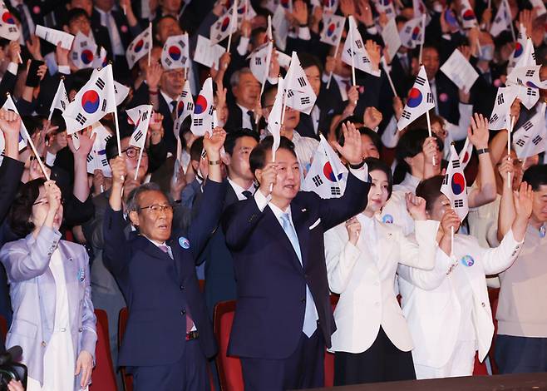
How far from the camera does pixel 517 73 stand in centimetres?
1261

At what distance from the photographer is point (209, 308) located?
412 inches

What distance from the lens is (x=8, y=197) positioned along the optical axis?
342 inches

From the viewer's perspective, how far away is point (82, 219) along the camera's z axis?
10.1 metres

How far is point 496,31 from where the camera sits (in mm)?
19094

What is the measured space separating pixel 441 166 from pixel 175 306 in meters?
4.14

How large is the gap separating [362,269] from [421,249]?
32 centimetres

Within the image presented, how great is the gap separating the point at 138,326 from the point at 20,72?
4855mm

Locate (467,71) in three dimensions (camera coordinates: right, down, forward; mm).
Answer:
(1471, -942, 15016)

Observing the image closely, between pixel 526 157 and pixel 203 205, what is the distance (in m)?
3.86

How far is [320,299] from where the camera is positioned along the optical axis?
30.6 feet

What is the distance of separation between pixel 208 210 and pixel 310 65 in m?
4.95

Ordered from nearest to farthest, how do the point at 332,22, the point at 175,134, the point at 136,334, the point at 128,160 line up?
the point at 136,334
the point at 128,160
the point at 175,134
the point at 332,22

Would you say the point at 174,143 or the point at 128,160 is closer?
the point at 128,160

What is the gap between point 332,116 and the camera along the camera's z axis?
13898mm

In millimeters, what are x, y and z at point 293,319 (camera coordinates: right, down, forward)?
(90, 572, 9180)

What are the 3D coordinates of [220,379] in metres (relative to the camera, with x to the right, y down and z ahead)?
(-0.26, 0.91, 9.82)

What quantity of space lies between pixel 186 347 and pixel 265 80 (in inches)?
185

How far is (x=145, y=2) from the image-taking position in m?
18.6

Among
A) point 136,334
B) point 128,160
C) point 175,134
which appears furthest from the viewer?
point 175,134

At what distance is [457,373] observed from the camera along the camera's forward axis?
33.0 feet

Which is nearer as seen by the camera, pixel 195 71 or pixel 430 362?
pixel 430 362

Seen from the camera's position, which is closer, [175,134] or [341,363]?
[341,363]
